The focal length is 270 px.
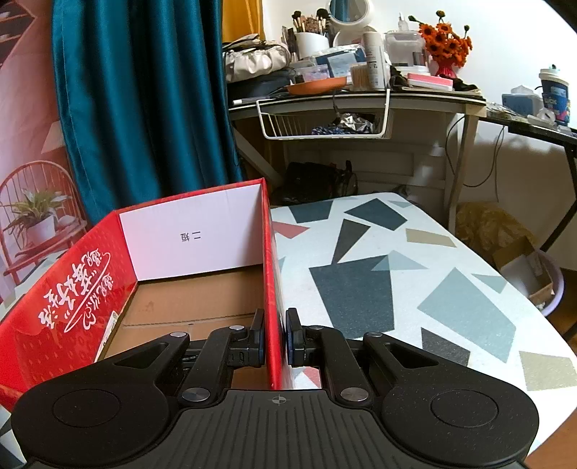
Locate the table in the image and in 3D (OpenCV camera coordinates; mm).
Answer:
[390,289], at (135, 44, 306)

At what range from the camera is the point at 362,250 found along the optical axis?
0.391 m

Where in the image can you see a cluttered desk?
(361,97)

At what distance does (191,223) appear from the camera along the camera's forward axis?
34.1 centimetres

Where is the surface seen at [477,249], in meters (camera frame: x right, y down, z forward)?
(0.716, -0.010, 0.779)

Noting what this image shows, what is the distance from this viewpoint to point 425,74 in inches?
26.38

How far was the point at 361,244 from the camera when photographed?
1.330 ft

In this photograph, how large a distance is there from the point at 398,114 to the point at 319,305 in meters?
0.963

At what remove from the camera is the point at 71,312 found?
21.1 centimetres

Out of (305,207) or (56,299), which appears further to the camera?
(305,207)

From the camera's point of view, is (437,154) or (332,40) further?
(437,154)

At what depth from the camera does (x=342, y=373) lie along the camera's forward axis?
0.065 meters

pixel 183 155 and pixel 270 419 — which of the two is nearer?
pixel 270 419

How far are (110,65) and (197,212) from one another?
432 millimetres

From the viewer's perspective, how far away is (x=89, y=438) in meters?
0.034

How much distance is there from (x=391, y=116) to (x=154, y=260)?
57.1 centimetres

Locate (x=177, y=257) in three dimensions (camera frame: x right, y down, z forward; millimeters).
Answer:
(-141, 6, 358)

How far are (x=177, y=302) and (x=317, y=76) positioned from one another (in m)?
0.732

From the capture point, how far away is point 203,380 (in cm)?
6.2
